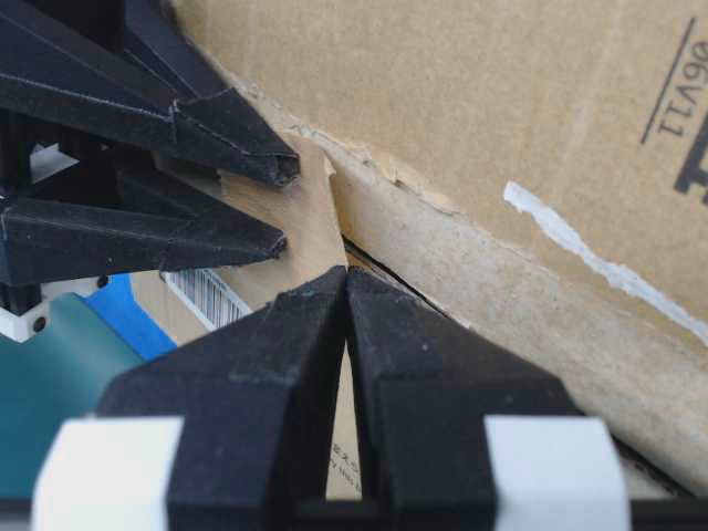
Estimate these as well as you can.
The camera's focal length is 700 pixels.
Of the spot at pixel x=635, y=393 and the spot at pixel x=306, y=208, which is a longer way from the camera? The spot at pixel x=306, y=208
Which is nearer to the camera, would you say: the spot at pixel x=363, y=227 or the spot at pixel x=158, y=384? The spot at pixel x=158, y=384
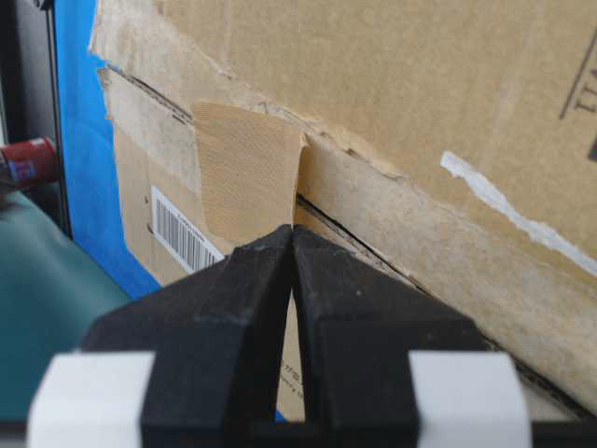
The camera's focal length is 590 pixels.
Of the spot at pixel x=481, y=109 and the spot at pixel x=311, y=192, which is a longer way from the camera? The spot at pixel x=311, y=192
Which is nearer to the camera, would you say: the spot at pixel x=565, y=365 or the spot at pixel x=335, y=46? The spot at pixel x=565, y=365
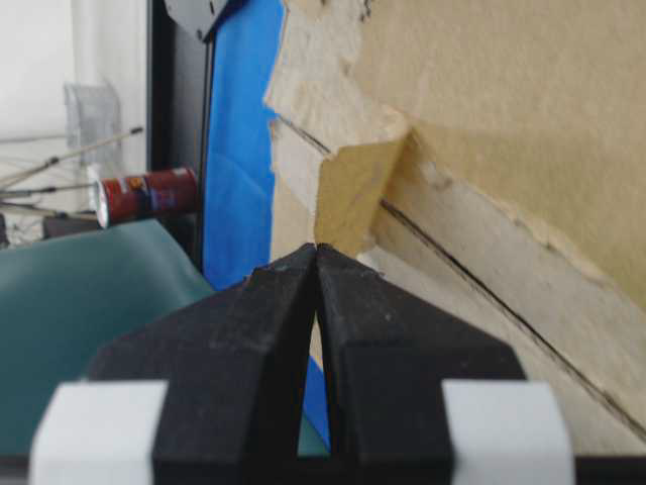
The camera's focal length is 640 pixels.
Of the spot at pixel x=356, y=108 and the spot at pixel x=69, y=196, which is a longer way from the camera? The spot at pixel x=69, y=196
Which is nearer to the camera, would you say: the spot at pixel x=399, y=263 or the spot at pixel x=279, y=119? The spot at pixel x=399, y=263
